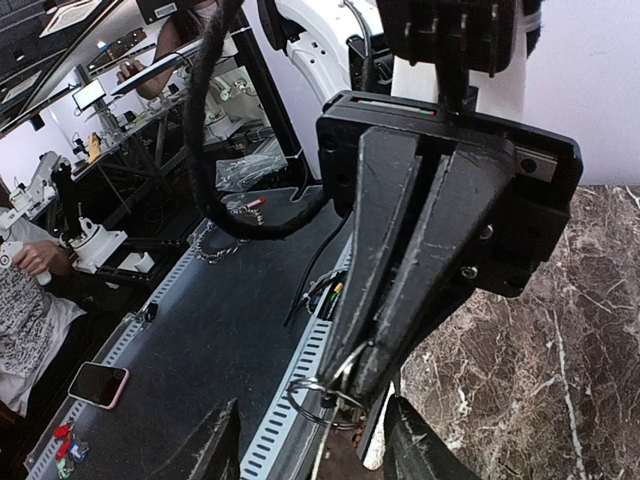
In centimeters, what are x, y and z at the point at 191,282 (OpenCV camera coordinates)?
(-22.5, 7.8, 62.1)

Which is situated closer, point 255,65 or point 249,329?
point 249,329

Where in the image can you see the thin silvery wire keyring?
(318, 393)

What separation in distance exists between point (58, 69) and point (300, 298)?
6.085 metres

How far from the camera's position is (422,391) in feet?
1.061

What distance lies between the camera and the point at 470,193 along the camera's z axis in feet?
0.289

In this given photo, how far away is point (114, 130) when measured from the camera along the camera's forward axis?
2.811 m

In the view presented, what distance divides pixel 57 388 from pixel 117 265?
34.5cm

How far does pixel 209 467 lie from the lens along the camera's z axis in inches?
2.51

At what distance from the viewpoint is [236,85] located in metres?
1.070

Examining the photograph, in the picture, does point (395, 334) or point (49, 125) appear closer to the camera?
point (395, 334)

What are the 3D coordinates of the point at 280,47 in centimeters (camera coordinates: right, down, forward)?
(-3.9, -25.0, 39.4)

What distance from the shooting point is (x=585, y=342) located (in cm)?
27.9

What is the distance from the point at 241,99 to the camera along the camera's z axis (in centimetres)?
110.9

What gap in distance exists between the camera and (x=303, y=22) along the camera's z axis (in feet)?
0.970

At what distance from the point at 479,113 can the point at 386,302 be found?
0.257ft

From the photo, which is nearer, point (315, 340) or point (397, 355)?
point (397, 355)

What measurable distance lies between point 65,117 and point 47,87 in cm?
262.3
